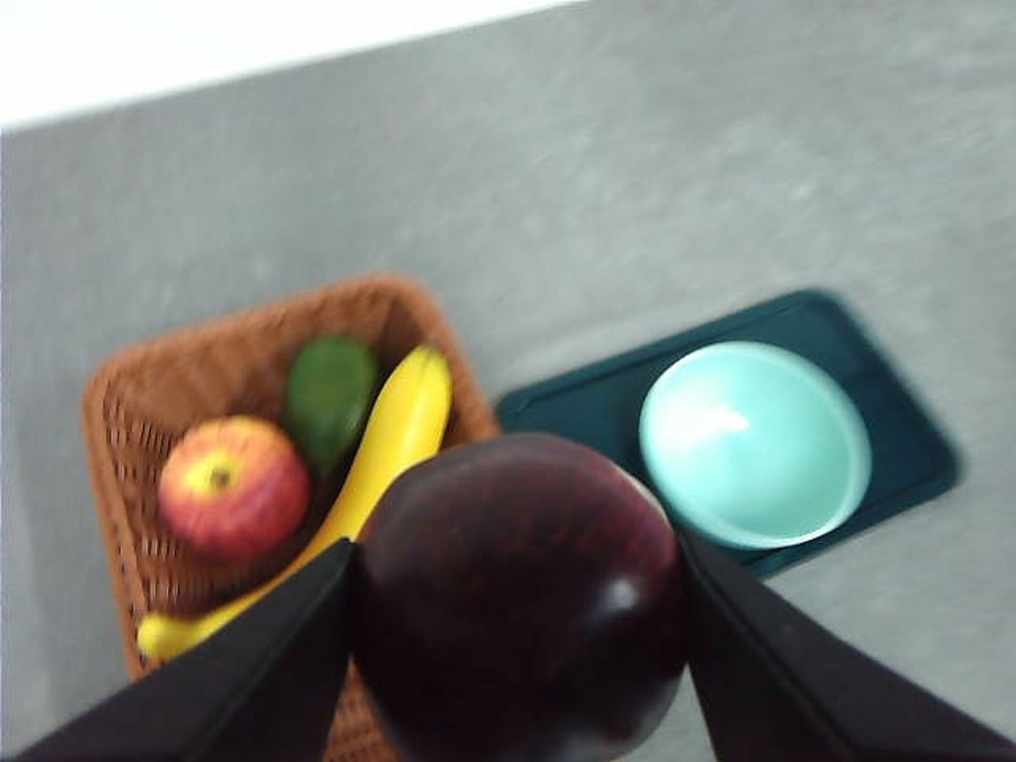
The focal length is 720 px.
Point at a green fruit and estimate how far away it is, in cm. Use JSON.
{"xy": [329, 399], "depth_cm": 38.6}
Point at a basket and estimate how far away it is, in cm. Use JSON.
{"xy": [145, 383], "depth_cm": 39.7}
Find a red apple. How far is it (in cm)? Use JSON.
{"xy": [232, 484], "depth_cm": 34.8}
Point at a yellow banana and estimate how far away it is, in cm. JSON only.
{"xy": [389, 437], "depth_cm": 37.6}
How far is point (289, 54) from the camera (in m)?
0.60
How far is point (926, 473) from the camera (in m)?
0.46
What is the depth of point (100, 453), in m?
0.37
